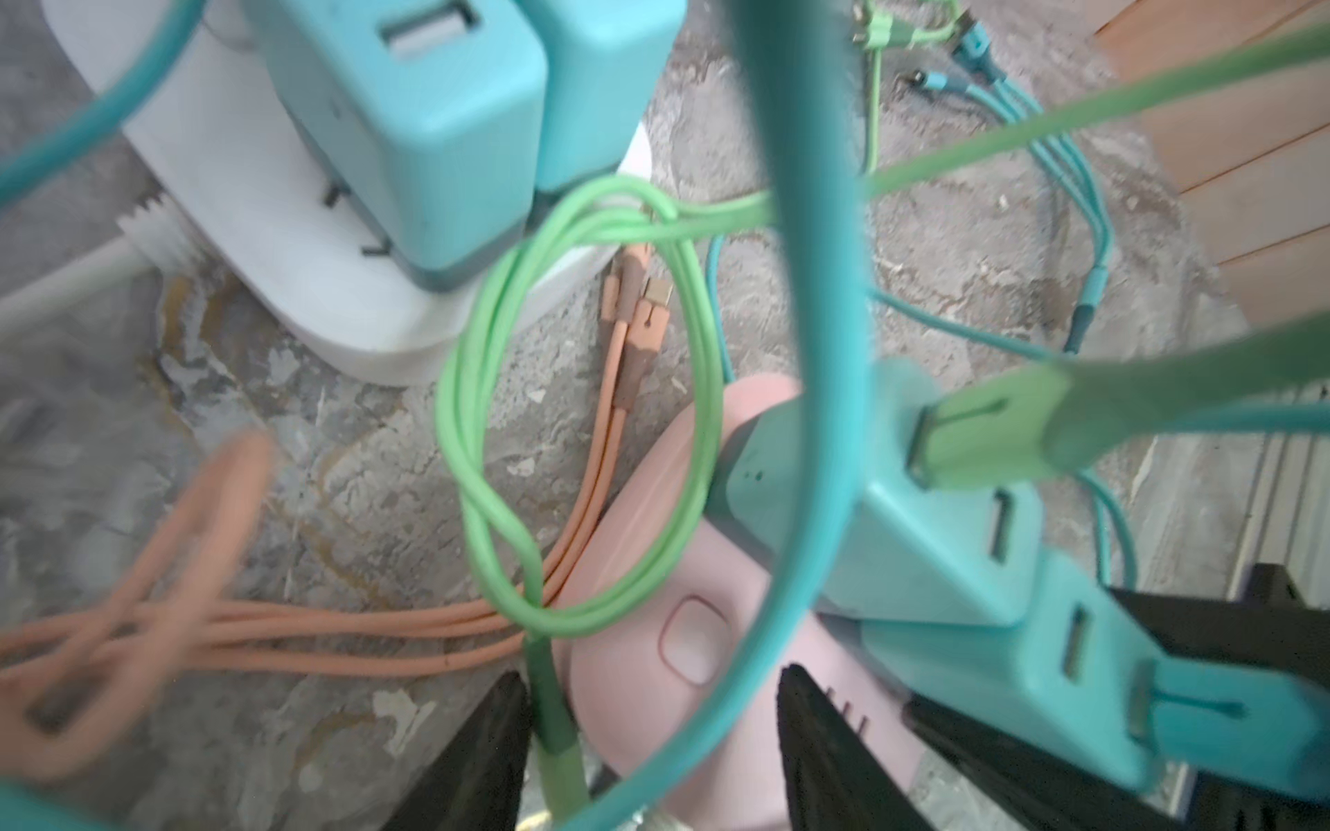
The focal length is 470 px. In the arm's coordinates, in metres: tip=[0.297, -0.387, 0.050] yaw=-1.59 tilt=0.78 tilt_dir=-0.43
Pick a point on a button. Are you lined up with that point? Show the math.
Button: pixel (695, 641)
Going straight down, the gripper lands at: (640, 687)
Gap right in the picture ≈ 0.012 m
Gap up in the picture ≈ 0.007 m
Picture right, in the arm's axes = (cos(yaw), sin(yaw)) = (cos(-1.59), sin(-1.59)) = (-0.019, -1.000)
Picture up, in the arm's axes = (-sin(yaw), cos(yaw)) = (1.000, -0.019)
Move = gap right * picture right + gap up * picture up = 0.012 * (-0.019, -1.000) + 0.007 * (1.000, -0.019) = (0.007, -0.012) m
Target = tip + move = (0.297, -0.387) + (0.007, -0.012) = (0.304, -0.399) m
Length of the move = sqrt(0.007^2 + (-0.012)^2) = 0.014 m
Lined up (within 0.02 m)? 0.014 < 0.02, so yes
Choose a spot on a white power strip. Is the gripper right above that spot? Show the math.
White power strip: pixel (287, 239)
Going straight down, the gripper lands at: (640, 687)
Gap right in the picture ≈ -0.073 m
Gap up in the picture ≈ 0.081 m
Picture right, in the arm's axes = (cos(yaw), sin(yaw)) = (cos(-1.59), sin(-1.59)) = (-0.019, -1.000)
Picture up, in the arm's axes = (-sin(yaw), cos(yaw)) = (1.000, -0.019)
Move = gap right * picture right + gap up * picture up = -0.073 * (-0.019, -1.000) + 0.081 * (1.000, -0.019) = (0.082, 0.071) m
Target = tip + move = (0.297, -0.387) + (0.082, 0.071) = (0.379, -0.316) m
Length of the move = sqrt(0.082^2 + 0.071^2) = 0.108 m
Lined up (within 0.02 m)? 0.108 >= 0.02, so no
